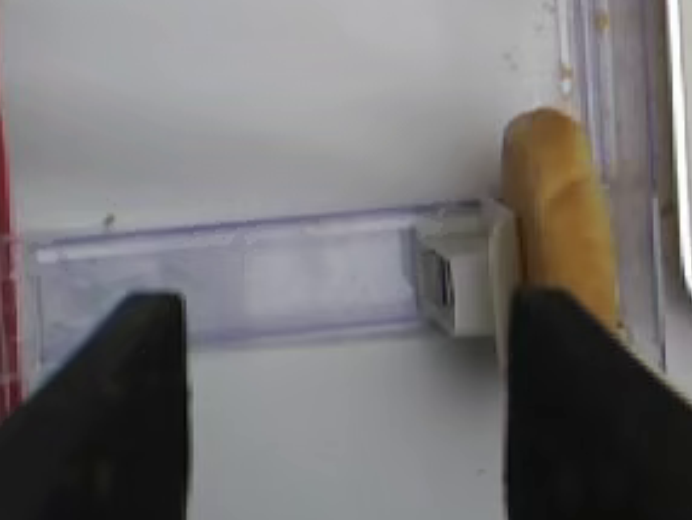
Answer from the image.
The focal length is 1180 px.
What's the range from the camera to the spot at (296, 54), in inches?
The depth is 12.7 in.

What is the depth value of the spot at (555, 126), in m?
It's roughly 0.261 m from the lens.

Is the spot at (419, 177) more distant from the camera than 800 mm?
Nope

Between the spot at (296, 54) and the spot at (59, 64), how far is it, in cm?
That's roughly 6.4 cm.

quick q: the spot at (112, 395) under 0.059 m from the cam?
Nope

